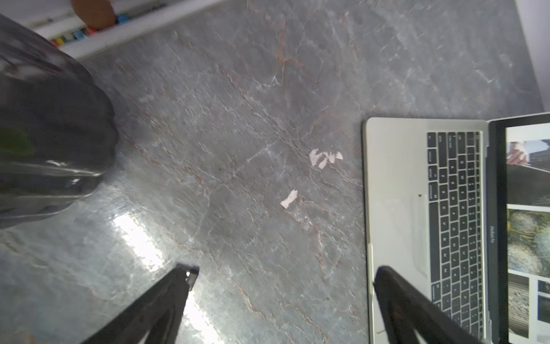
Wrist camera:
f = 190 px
**How far sideways must you move the gripper to be aligned with the laptop?**
I'd say 25 cm to the right.

**Looking down the gripper's axis, how far ahead of the tips is the laptop?**
It's 13 cm.

